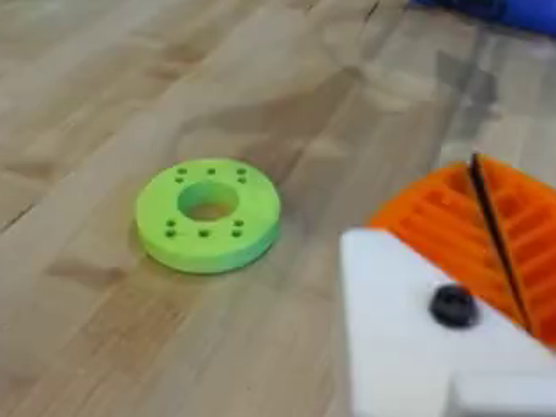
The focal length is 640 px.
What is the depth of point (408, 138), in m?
0.49
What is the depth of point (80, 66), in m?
0.56
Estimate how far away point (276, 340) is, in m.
0.34
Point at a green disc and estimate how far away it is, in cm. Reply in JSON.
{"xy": [205, 211], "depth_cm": 41.3}
